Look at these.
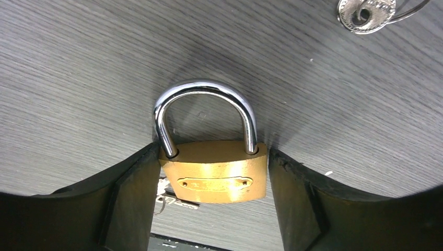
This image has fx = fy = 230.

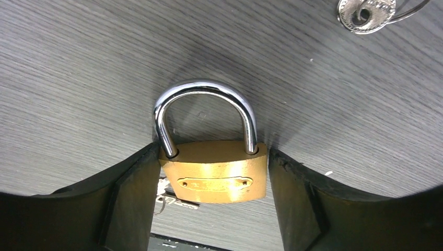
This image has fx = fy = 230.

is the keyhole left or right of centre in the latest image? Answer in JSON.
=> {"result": "right"}
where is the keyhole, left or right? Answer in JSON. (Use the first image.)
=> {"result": "right"}
